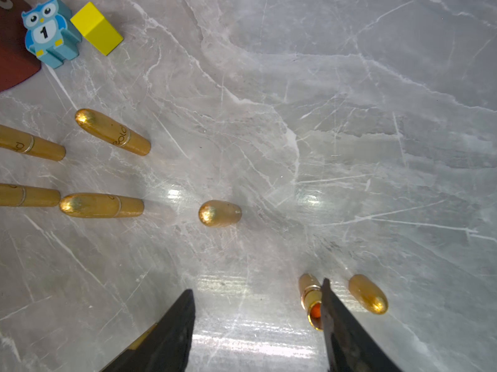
<question>Looking at this frame, should the TCP go left to align with the gold metallic bullet-shaped lipstick near x=85, y=204? Return a boolean.</question>
<answer>True</answer>
<question>So how far away from us is the gold metallic bullet-shaped lipstick near x=85, y=204 in this picture? Roughly is fine.</question>
<answer>16 centimetres</answer>
